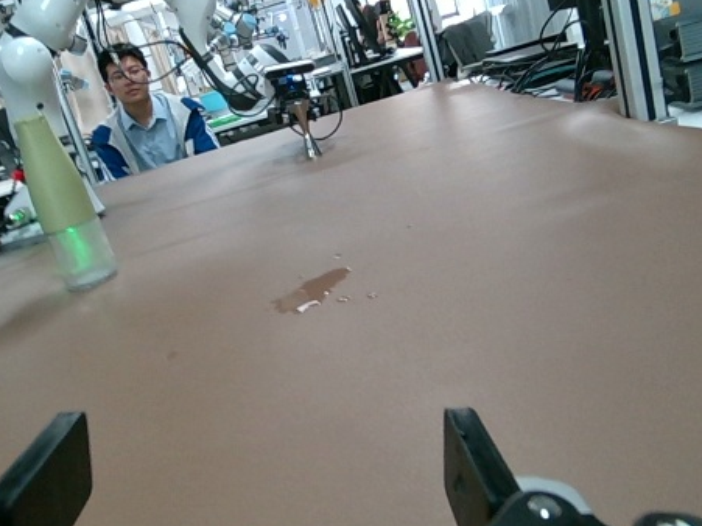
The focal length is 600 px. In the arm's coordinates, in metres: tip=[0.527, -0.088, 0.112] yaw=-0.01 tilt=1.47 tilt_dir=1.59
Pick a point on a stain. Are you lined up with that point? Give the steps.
Stain: at (321, 287)
Spot straight below the gripper: below the image
Offset right in the image ~ -0.004 m
Offset up in the image ~ 0.392 m
Image right, in the arm's axes = (cos(yaw), sin(yaw)) = (cos(-0.01), sin(-0.01)) = (1.000, -0.010)
Image up, in the arm's axes = (-sin(yaw), cos(yaw)) = (0.010, 1.000)
Move = offset right * image right + offset up * image up = -0.004 * (1.000, -0.010) + 0.392 * (0.010, 1.000) = (0.000, 0.392) m
Goal = tip + move = (0.527, -0.088) + (0.000, 0.392) = (0.527, 0.304) m
Length of the move = sqrt(0.000**2 + 0.392**2) = 0.392 m
Lined up (within 0.02 m)? 0.392 >= 0.02, so no
